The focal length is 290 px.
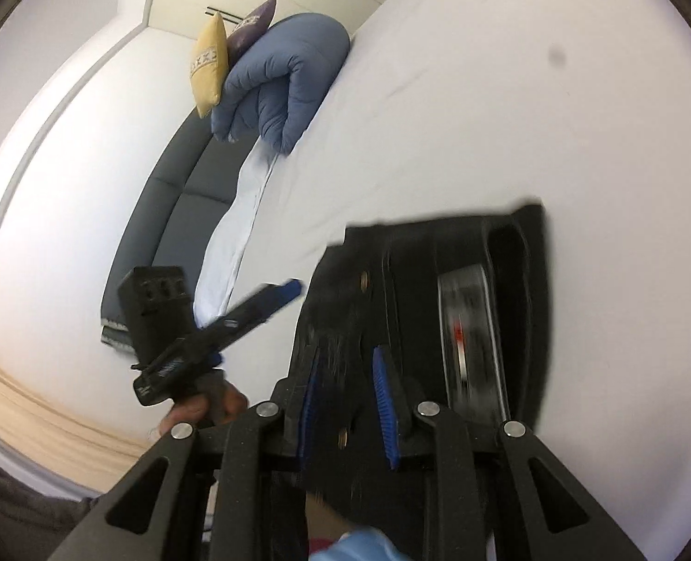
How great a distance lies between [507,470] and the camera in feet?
0.18

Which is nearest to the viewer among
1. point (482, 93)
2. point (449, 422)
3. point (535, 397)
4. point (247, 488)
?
point (247, 488)

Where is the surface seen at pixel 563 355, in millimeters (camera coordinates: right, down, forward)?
(106, 35, 108)

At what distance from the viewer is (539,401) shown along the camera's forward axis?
109mm

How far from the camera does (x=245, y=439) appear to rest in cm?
6.6

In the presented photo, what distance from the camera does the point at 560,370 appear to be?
0.11 metres

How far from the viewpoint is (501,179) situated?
174 millimetres

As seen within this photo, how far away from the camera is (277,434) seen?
0.07 meters

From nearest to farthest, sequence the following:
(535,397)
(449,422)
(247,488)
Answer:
(247,488) → (449,422) → (535,397)

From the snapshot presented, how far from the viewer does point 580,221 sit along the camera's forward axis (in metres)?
0.12

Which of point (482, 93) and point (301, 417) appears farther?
point (482, 93)

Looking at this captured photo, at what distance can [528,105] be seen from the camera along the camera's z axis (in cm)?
16.2

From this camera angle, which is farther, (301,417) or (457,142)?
(457,142)

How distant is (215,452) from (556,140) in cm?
23.9

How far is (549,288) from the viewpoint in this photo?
0.12m

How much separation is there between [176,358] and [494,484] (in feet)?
0.70

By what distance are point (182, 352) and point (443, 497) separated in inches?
7.79

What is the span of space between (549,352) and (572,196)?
90mm

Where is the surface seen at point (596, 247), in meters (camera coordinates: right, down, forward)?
(0.128, -0.018, 0.106)

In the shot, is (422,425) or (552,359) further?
(552,359)

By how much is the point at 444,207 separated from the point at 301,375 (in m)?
0.18

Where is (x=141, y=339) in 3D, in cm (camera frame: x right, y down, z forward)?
(-19.1, 5.3, 21.8)

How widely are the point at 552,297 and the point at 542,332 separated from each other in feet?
0.07
